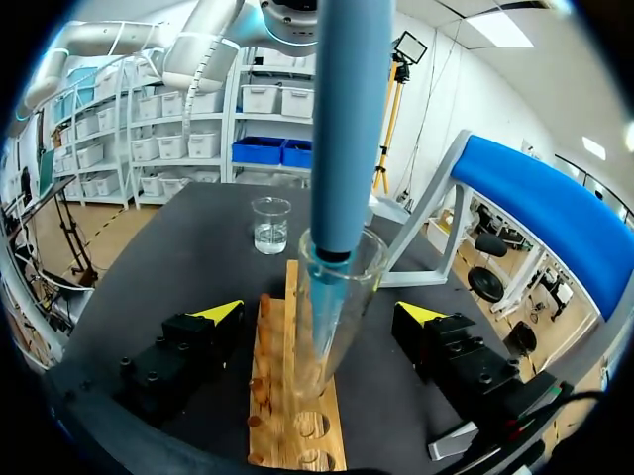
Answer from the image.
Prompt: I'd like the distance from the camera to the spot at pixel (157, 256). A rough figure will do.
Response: ~285 mm.

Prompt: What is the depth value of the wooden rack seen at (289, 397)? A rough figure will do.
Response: ~105 mm.

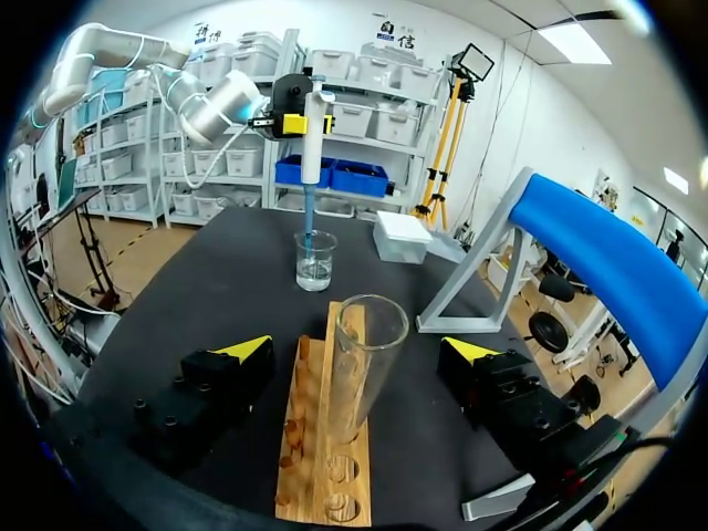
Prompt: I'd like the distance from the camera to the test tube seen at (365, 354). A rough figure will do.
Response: ~62 mm.

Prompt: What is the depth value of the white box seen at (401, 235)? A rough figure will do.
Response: ~471 mm.

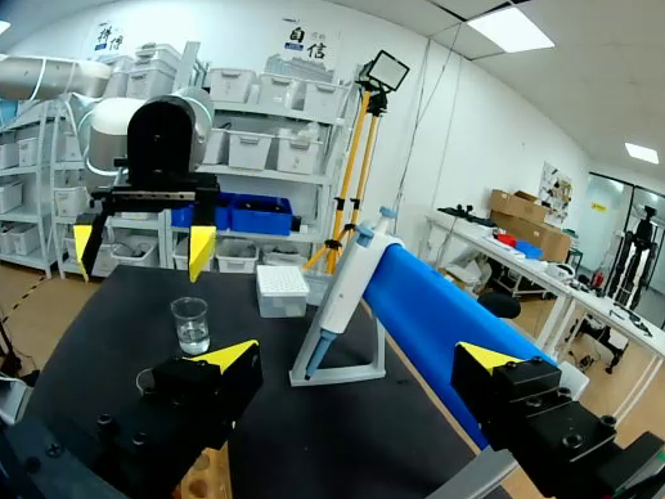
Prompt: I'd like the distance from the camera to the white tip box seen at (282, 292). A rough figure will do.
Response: ~553 mm.

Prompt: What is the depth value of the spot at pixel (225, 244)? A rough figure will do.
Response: ~2068 mm.

